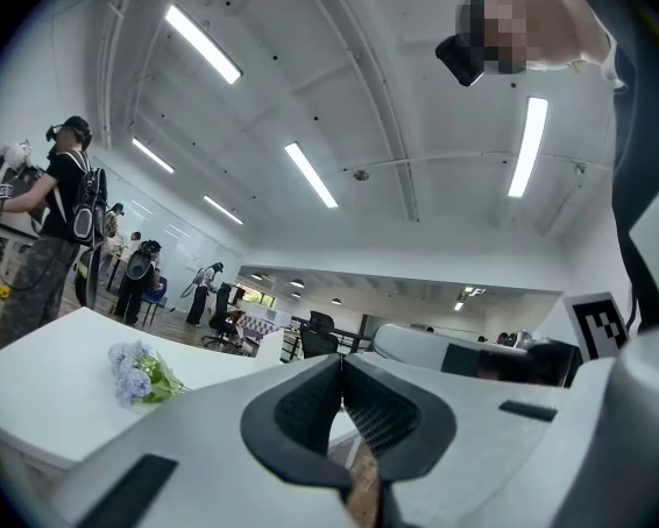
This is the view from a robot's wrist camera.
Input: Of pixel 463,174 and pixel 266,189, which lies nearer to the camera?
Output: pixel 463,174
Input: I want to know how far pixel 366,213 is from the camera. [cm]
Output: 390 centimetres
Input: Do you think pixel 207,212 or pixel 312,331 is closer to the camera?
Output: pixel 312,331
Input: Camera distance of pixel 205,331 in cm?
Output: 332 centimetres
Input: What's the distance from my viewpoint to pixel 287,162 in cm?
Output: 325 centimetres
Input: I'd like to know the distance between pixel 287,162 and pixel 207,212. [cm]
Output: 325 centimetres
